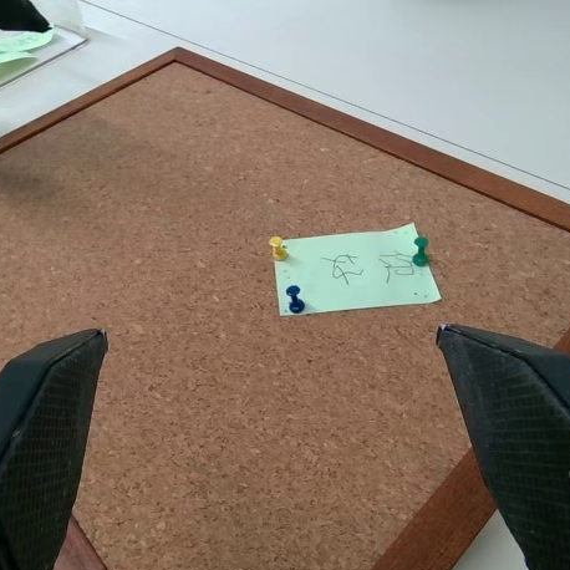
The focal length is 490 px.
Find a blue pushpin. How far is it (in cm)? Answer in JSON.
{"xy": [293, 291], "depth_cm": 23.2}
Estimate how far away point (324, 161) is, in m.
0.303
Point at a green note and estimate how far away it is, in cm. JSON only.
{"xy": [359, 270], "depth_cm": 24.3}
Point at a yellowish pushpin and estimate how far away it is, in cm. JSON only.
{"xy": [278, 252], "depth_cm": 25.2}
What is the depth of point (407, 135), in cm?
31.8
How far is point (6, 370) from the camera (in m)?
0.077
